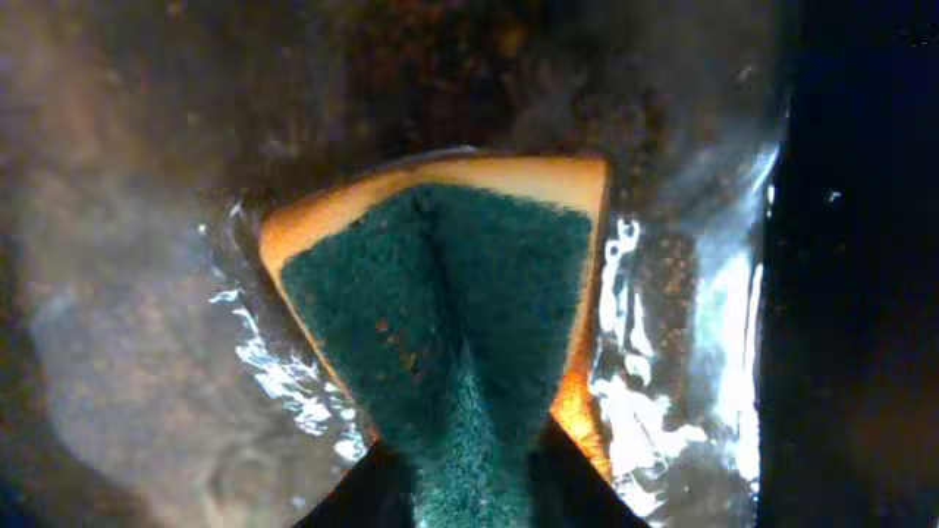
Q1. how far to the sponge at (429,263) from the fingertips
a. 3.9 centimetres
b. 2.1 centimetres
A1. a. 3.9 centimetres

